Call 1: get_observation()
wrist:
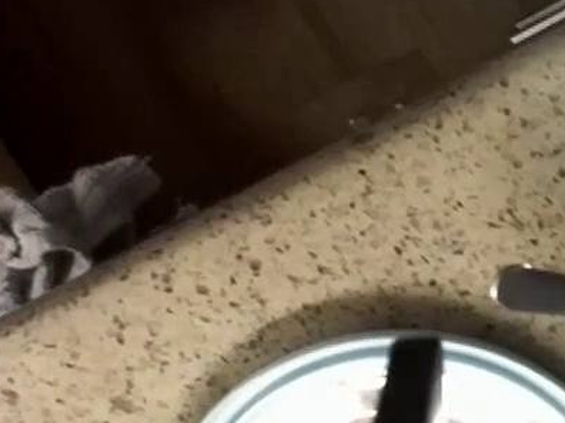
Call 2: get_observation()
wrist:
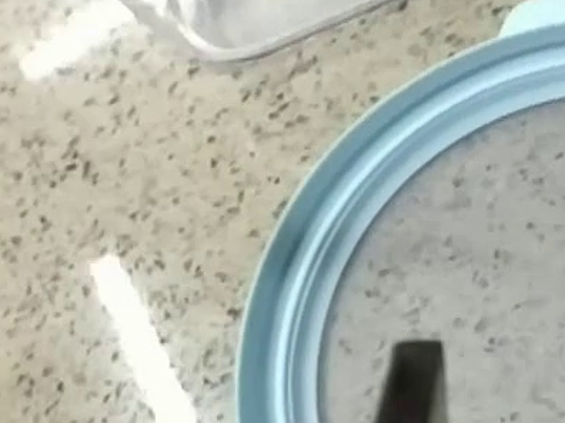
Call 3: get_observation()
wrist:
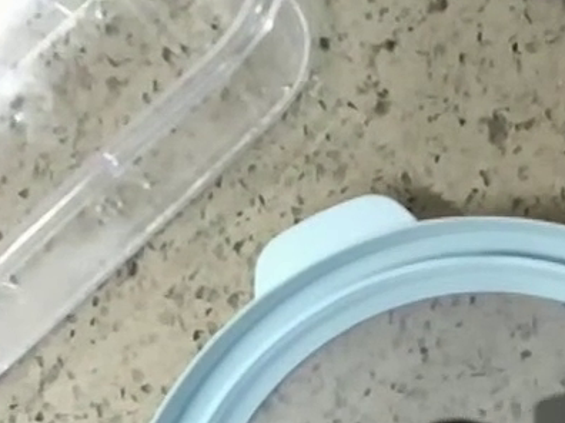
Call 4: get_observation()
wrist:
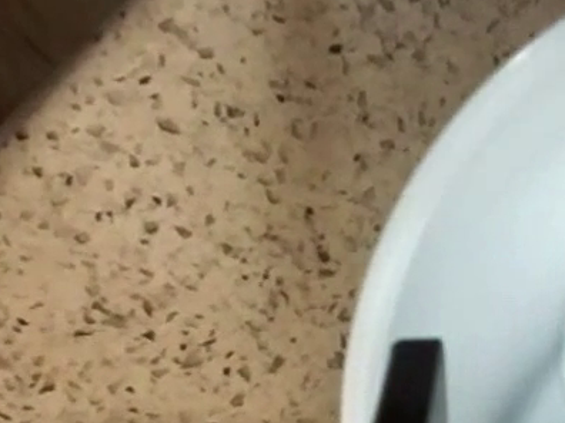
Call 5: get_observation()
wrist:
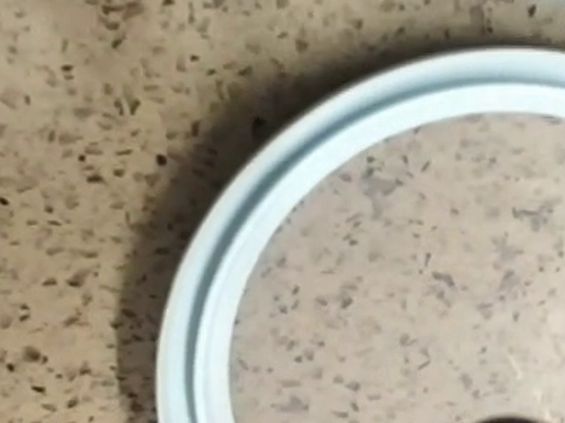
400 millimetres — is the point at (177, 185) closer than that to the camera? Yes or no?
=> yes
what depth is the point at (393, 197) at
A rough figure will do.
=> approx. 288 millimetres
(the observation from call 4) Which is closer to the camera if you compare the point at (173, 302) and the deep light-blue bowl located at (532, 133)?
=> the deep light-blue bowl located at (532, 133)
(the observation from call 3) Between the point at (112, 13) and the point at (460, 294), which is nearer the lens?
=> the point at (460, 294)
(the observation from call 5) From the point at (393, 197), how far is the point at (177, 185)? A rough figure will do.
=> approx. 56 millimetres
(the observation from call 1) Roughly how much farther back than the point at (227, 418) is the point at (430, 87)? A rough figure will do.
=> approx. 820 millimetres
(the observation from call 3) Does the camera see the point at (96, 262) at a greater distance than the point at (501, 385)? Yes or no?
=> yes
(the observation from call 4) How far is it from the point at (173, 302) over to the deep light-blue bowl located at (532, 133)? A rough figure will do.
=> approx. 113 millimetres
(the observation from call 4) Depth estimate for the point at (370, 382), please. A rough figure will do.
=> approx. 192 millimetres
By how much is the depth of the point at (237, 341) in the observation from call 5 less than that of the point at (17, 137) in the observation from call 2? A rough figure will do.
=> 75 millimetres
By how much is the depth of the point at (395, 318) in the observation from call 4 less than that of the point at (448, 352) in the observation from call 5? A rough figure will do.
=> 106 millimetres
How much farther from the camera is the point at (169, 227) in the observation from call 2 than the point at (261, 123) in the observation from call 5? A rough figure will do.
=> 49 millimetres
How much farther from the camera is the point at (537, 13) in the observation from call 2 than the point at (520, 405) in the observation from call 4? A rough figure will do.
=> 40 millimetres
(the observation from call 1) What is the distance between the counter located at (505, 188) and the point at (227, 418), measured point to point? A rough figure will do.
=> approx. 133 millimetres
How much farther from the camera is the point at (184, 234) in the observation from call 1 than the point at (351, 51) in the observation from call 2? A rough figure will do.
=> 68 millimetres
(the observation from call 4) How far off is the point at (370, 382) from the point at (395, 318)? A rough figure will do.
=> approx. 13 millimetres
